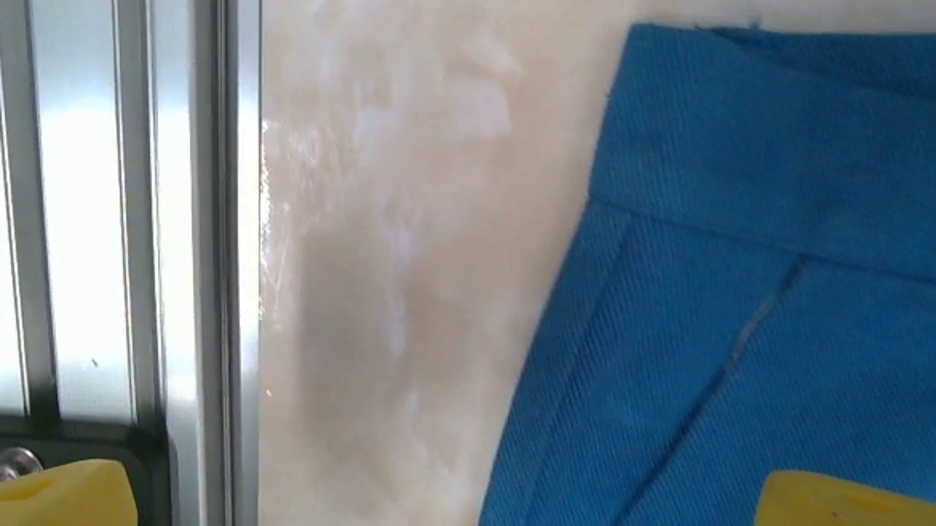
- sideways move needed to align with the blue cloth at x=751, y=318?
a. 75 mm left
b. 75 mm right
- b
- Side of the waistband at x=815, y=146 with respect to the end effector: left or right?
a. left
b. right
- b
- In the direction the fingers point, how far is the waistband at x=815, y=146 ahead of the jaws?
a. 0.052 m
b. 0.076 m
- b
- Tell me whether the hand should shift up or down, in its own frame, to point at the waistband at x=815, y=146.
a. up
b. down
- a
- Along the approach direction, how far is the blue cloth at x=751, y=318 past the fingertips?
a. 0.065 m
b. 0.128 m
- a
